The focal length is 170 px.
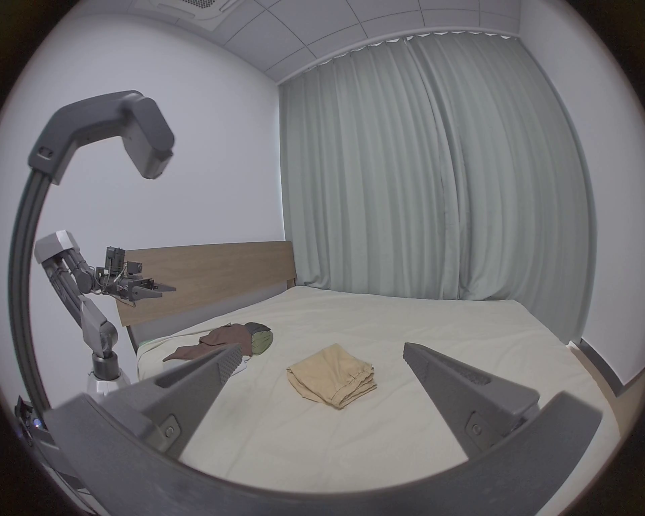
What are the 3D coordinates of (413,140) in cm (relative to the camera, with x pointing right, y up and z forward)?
(71.0, 90.8, 109.2)

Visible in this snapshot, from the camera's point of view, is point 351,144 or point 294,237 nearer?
point 351,144

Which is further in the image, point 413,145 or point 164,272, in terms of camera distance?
point 413,145

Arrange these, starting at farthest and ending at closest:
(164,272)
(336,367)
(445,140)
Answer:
(445,140)
(164,272)
(336,367)

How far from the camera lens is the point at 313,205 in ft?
5.293

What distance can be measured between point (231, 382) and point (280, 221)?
1511mm

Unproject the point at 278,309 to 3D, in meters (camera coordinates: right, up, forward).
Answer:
(-0.302, -0.353, 1.168)

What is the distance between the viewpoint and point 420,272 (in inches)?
49.30

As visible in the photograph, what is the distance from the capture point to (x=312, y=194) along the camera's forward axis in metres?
1.597

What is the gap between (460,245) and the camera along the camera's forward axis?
3.366 feet

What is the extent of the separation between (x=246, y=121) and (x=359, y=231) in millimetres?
1509

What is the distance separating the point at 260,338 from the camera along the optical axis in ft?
2.452

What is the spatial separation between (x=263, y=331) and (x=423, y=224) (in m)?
1.276

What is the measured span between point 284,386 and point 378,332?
0.518 metres

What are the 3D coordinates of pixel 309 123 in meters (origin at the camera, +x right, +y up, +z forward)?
(-0.123, 1.383, 1.506)

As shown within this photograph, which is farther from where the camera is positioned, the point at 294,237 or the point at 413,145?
the point at 294,237

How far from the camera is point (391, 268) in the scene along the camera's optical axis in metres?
1.349

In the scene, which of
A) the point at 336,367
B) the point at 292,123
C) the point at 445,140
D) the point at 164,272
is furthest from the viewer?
the point at 292,123

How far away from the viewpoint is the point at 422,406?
34.6 centimetres

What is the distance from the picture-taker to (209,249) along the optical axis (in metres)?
1.059

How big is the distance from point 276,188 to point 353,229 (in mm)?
920

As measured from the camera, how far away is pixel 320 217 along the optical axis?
1.611 metres

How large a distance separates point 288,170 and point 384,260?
128.0cm
